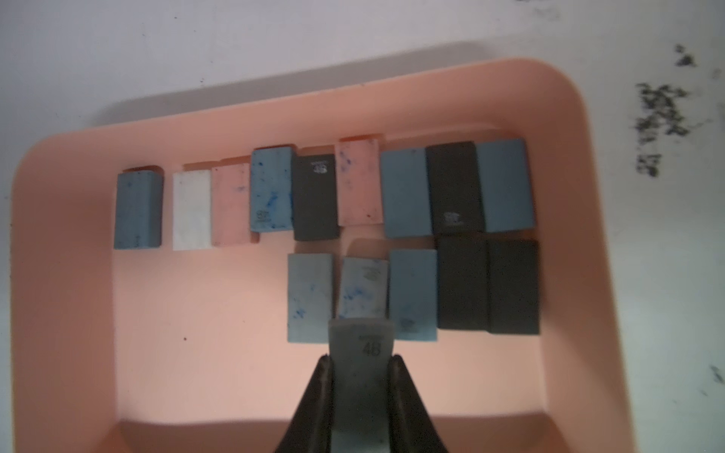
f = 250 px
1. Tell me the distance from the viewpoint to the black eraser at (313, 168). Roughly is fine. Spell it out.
one hundred forty-two millimetres
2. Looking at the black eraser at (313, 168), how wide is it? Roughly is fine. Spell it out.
twenty-five millimetres
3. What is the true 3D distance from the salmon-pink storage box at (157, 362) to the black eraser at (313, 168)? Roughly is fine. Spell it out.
one hundred forty-nine millimetres
